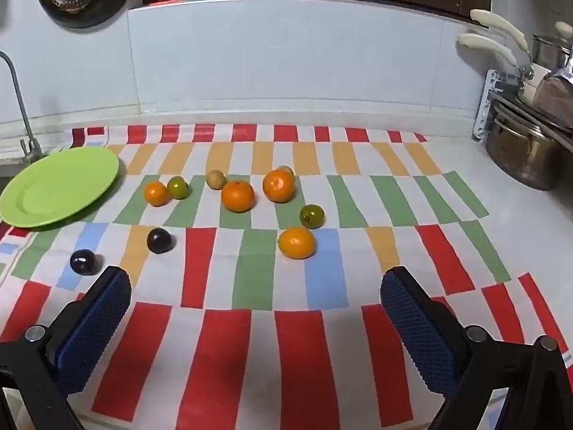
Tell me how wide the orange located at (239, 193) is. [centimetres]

4.1 centimetres

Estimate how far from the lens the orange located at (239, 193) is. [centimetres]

36.1 centimetres

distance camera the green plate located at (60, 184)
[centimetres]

41.9 centimetres

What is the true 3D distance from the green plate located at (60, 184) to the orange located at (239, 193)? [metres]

0.301 metres

